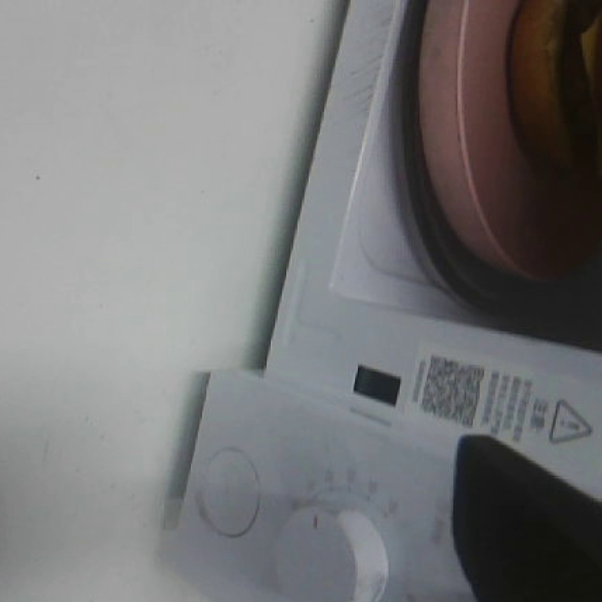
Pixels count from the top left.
Suppose something hits the burger seen at column 583, row 55 on the side next to the round button seen at column 230, row 484. Does the burger seen at column 583, row 55 move left or right in the image? Answer in JSON. -> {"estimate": "right"}
Suppose the image is rotated 180 degrees. Which of the round button seen at column 230, row 484 or the burger seen at column 583, row 55 would end up nearer the bottom edge? Answer in JSON. -> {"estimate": "the burger"}
If the white knob seen at column 330, row 553 were removed, would the number of items to the left of the gripper, from the camera's view, go down? Answer in JSON. -> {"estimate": "no"}
Which arrow key, right or left, moves a cursor on this image from the white knob seen at column 330, row 553 toward the burger seen at column 583, row 55? Answer in JSON. -> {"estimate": "right"}
